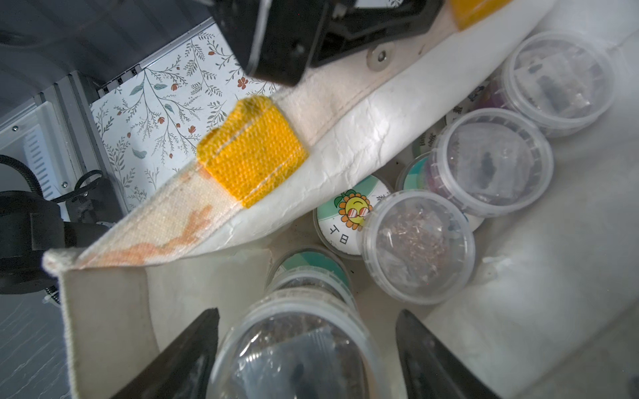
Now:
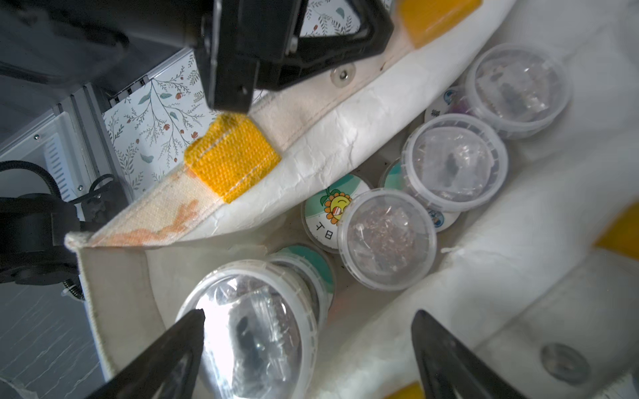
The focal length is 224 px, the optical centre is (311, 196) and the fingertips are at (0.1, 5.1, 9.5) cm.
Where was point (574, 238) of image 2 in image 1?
out of view
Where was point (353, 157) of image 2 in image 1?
[383, 154]
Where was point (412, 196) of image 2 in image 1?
[446, 198]
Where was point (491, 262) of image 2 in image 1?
[544, 275]
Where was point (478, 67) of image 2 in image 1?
[517, 58]
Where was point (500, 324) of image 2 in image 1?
[569, 349]
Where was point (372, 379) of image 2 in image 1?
out of view
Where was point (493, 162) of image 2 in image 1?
[532, 162]
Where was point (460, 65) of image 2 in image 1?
[502, 53]
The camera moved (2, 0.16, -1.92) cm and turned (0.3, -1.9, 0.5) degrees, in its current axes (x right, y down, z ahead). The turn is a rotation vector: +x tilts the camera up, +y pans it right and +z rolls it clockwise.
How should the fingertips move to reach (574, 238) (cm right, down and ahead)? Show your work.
Match in image 1: out of view, so can't triangulate
Estimated depth: about 11.1 cm
Right of the camera: about 13.1 cm
Down from the camera: about 1.9 cm
Offset = (right, down, depth) - fingertips = (13.1, 1.9, 11.1) - (0.1, 5.1, 9.5) = (13.0, -3.2, 1.6) cm
Would the fingertips close on that exact spot? no
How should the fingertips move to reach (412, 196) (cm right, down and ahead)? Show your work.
Match in image 1: (446, 198)
Lens distortion: small
Corrected for the turn = (446, 198) rotated by (-0.3, 1.9, -0.5) degrees = (456, 198)
Shift in x = 456 - 412 = 44 px
Pixels from centre = 456 - 311 = 145 px
Depth = (focal length * move right - pixels from centre * move ahead) / shift = (224 * 2 - 145 * (-1.92)) / 44 = (448 - (-278.4)) / 44 = 726.4 / 44 = 16.5 cm
Right of the camera = (x - centre x) * depth / focal length = (412 - 311) * 16.5 / 224 = 7.4 cm
Down from the camera = (y - centre y) * depth / focal length = (196 - 196) * 16.5 / 224 = 0.0 cm
Offset = (right, down, depth) - fingertips = (7.4, 0.0, 16.5) - (0.1, 5.1, 9.5) = (7.3, -5.1, 7.0) cm
Would the fingertips close on that exact spot? no
